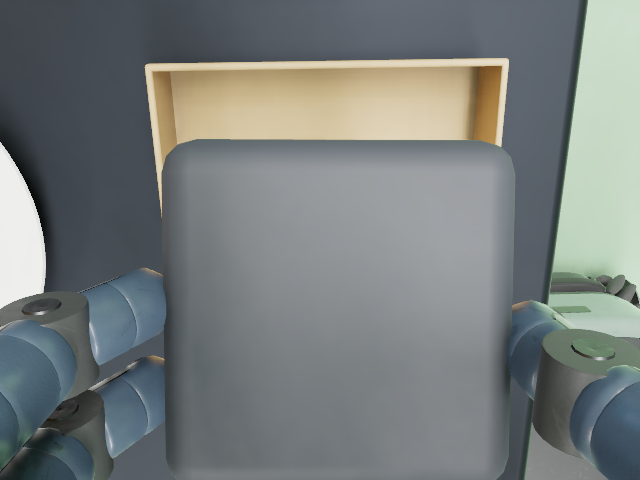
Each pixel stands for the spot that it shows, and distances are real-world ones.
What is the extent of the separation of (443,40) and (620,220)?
0.98m

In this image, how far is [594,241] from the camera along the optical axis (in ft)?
3.51

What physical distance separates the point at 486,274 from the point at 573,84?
18.6cm

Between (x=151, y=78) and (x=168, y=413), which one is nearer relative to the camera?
(x=168, y=413)

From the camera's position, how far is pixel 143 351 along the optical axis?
29.2 cm

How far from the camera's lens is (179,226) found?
0.11 metres

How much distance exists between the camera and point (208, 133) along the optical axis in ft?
0.82

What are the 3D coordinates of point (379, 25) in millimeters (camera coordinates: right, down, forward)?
(28, -99, 243)

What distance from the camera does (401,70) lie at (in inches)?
9.61

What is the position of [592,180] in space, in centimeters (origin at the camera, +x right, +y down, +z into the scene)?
(53.6, -11.7, 102.9)

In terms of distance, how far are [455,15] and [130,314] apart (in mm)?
206

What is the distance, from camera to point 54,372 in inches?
3.47

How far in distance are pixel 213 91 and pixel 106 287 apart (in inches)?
6.22

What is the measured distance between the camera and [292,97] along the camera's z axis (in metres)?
0.25

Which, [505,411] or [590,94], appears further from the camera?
[590,94]

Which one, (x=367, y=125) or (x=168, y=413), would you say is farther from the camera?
(x=367, y=125)

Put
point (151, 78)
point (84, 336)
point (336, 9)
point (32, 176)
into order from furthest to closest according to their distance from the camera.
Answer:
point (32, 176) > point (336, 9) > point (151, 78) > point (84, 336)

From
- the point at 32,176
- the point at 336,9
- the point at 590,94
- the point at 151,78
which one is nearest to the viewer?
the point at 151,78

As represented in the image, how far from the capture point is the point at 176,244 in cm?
11.2

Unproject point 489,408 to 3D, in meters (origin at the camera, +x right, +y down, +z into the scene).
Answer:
(0.037, 0.037, 0.115)

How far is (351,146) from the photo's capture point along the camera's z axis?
0.373 ft

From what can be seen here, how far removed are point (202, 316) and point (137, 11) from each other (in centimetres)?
18.3
